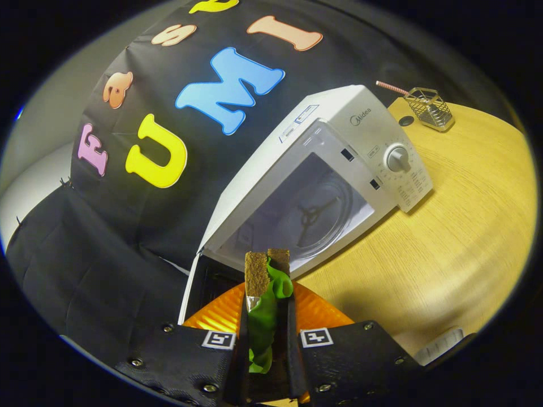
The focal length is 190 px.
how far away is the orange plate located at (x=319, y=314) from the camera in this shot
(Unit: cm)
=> 8.5 cm.
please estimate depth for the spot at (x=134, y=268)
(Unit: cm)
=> 73.1 cm.
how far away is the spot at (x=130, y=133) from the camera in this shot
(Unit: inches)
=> 23.5 in.
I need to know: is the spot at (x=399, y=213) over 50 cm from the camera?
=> No.
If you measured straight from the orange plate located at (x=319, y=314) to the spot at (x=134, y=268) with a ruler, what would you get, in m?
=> 1.049 m.
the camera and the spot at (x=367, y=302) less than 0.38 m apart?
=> Yes.
